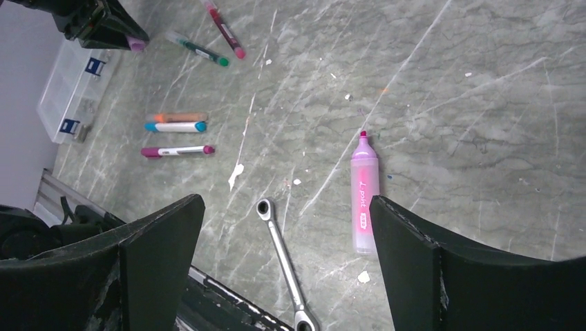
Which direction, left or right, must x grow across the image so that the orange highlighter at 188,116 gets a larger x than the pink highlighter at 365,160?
left
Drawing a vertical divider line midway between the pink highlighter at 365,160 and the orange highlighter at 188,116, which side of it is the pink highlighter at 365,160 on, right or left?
right
